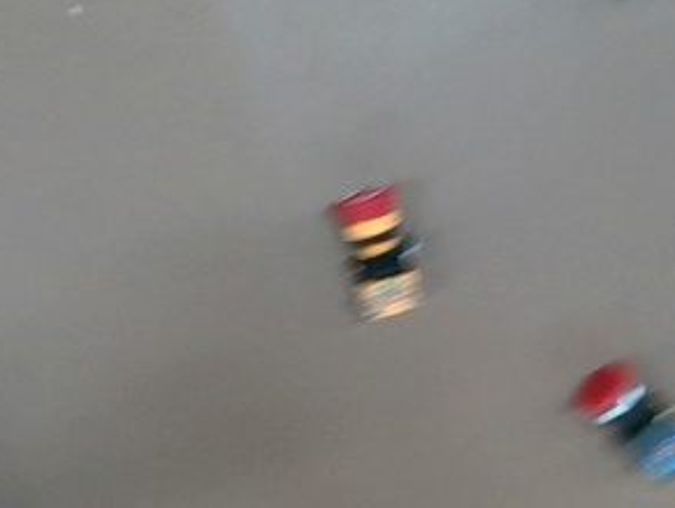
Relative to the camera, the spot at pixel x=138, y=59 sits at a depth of 22 in.
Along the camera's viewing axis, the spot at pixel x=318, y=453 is 24 in out.
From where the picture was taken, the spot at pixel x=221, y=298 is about 23 in away.
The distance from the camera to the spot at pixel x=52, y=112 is 22 in.
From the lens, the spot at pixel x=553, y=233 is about 23 in away.
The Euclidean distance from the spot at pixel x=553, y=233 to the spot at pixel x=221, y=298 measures 9 in.
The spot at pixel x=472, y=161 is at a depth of 23 in.
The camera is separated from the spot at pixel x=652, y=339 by 23 in.
